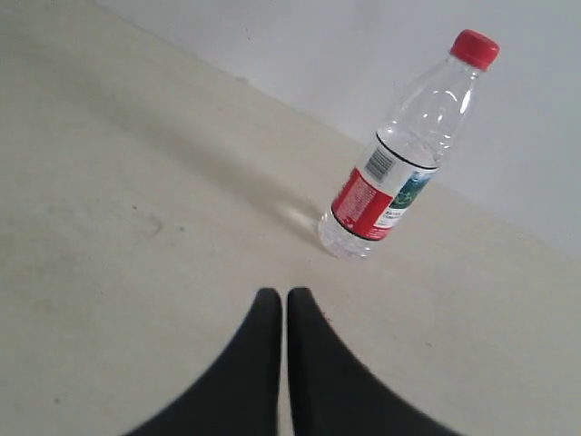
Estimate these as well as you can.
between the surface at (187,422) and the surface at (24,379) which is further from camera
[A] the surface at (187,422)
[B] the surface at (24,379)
B
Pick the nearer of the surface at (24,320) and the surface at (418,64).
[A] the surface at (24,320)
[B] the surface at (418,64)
A
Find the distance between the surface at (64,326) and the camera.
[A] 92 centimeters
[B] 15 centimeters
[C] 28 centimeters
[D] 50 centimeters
C
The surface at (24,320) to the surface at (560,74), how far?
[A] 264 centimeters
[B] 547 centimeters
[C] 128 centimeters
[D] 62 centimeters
D
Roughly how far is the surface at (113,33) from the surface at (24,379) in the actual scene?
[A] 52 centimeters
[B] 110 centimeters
A
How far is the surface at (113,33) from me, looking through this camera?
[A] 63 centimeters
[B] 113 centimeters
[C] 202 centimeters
A
